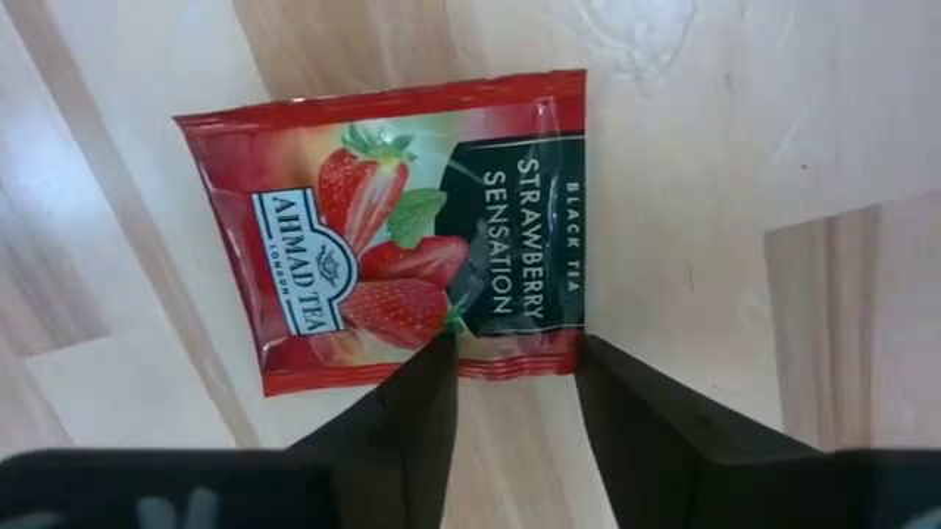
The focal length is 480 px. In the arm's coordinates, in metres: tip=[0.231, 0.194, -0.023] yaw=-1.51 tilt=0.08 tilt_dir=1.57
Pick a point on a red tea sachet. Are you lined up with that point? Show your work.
Red tea sachet: pixel (397, 241)
Spot straight below the gripper: (518, 349)
Offset right in the picture ≈ -0.022 m
Offset up in the picture ≈ 0.031 m
Picture right, in the arm's axes = (cos(yaw), sin(yaw)) = (cos(-1.51), sin(-1.51)) = (0.061, -0.998)
Picture up, in the arm's axes = (-sin(yaw), cos(yaw)) = (0.998, 0.061)
Move = offset right · picture right + offset up · picture up = -0.022 · (0.061, -0.998) + 0.031 · (0.998, 0.061) = (0.030, 0.024) m
Target = tip + move = (0.231, 0.194) + (0.030, 0.024) = (0.261, 0.218) m
Distance to move = √(0.030² + 0.024²) = 0.038 m
Lined up (within 0.02 m)? 0.038 ≥ 0.02, so no
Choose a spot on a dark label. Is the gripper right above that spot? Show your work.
Dark label: pixel (507, 257)
Spot straight below the gripper: (518, 349)
Offset right in the picture ≈ -0.003 m
Offset up in the picture ≈ 0.028 m
Picture right, in the arm's axes = (cos(yaw), sin(yaw)) = (cos(-1.51), sin(-1.51)) = (0.061, -0.998)
Picture up, in the arm's axes = (-sin(yaw), cos(yaw)) = (0.998, 0.061)
Move = offset right · picture right + offset up · picture up = -0.003 · (0.061, -0.998) + 0.028 · (0.998, 0.061) = (0.028, 0.005) m
Target = tip + move = (0.231, 0.194) + (0.028, 0.005) = (0.259, 0.199) m
Distance to move = √(0.028² + 0.005²) = 0.028 m
Lined up (within 0.02 m)? 0.028 ≥ 0.02, so no
